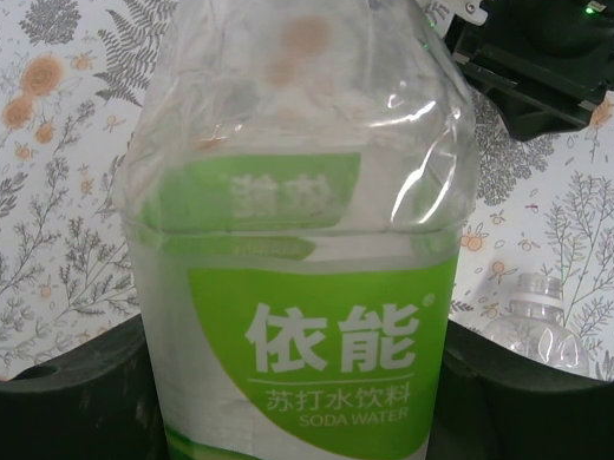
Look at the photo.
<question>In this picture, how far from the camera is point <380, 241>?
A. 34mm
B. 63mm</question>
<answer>B. 63mm</answer>
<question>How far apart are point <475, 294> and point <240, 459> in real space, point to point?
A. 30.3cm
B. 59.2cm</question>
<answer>A. 30.3cm</answer>
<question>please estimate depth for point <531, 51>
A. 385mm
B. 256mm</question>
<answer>B. 256mm</answer>
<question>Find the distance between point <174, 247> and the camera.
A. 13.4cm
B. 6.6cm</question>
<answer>B. 6.6cm</answer>
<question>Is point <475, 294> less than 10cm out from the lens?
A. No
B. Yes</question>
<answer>A. No</answer>
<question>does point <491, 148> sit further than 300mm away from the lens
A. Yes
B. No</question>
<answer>A. Yes</answer>
